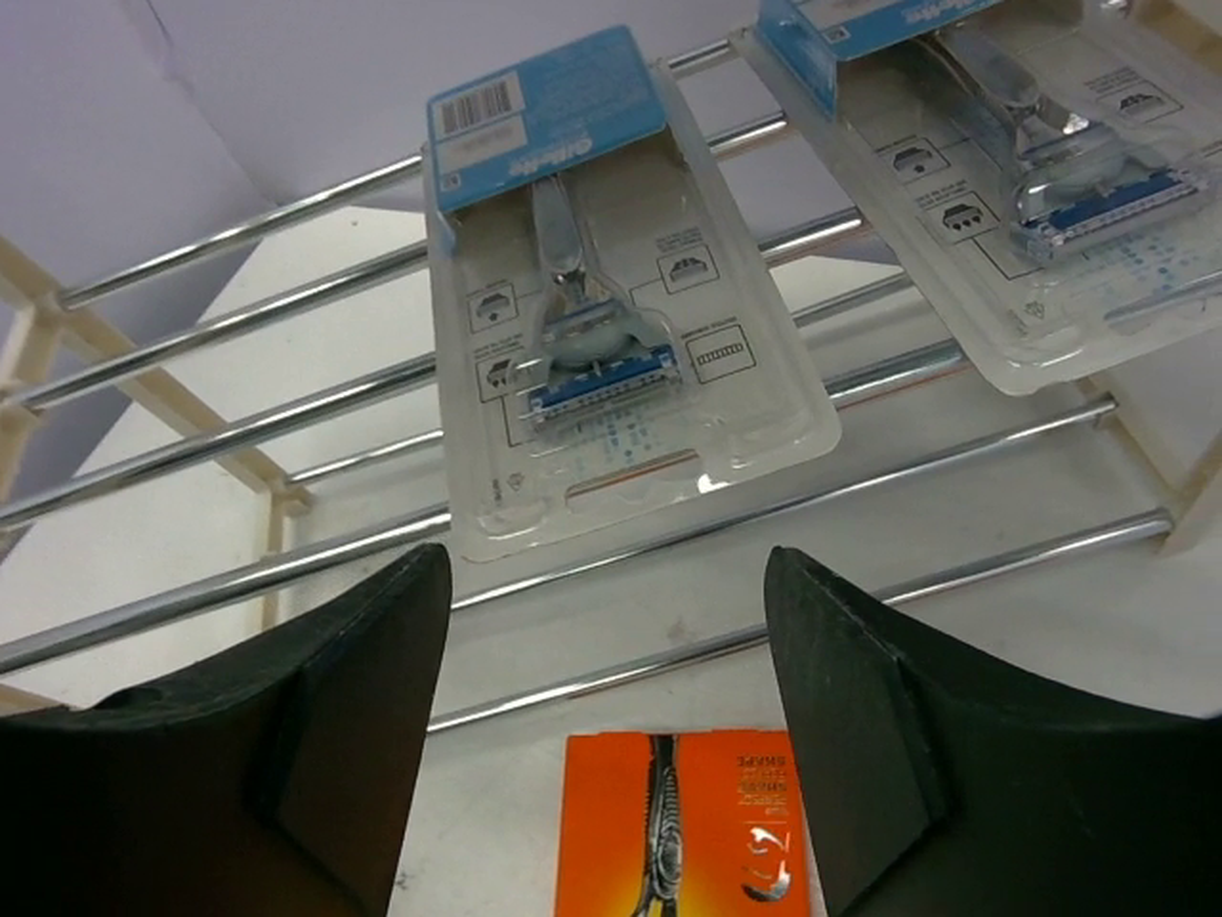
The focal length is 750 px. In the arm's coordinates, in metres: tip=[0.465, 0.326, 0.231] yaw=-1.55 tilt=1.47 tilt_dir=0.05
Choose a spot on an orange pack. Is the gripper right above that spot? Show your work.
Orange pack: pixel (680, 826)
Where the gripper would land: (736, 761)
Offset right in the image ~ -0.024 m
Offset up in the image ~ -0.023 m
Image right, in the arm's axes = (cos(yaw), sin(yaw)) = (cos(-1.55), sin(-1.55)) = (0.021, -1.000)
Image up, in the arm's axes = (-sin(yaw), cos(yaw)) = (1.000, 0.021)
Move = offset right * image right + offset up * image up = -0.024 * (0.021, -1.000) + (-0.023) * (1.000, 0.021) = (-0.024, 0.024) m
Goal = tip + move = (0.465, 0.326) + (-0.024, 0.024) = (0.441, 0.350) m
Distance to move = sqrt((-0.024)**2 + 0.024**2) = 0.034 m
Lined up (within 0.02 m)? 0.034 >= 0.02, so no
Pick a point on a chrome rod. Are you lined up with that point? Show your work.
Chrome rod: pixel (1142, 526)
Where the gripper would land: (736, 761)
Offset right in the image ~ 0.183 m
Offset up in the image ~ 0.086 m
Image right, in the arm's axes = (cos(yaw), sin(yaw)) = (cos(-1.55), sin(-1.55)) = (0.021, -1.000)
Image up, in the arm's axes = (-sin(yaw), cos(yaw)) = (1.000, 0.021)
Move = offset right * image right + offset up * image up = 0.183 * (0.021, -1.000) + 0.086 * (1.000, 0.021) = (0.090, -0.181) m
Goal = tip + move = (0.465, 0.326) + (0.090, -0.181) = (0.555, 0.145) m
Distance to move = sqrt(0.090**2 + (-0.181)**2) = 0.202 m
Lined up (within 0.02 m)? 0.202 >= 0.02, so no
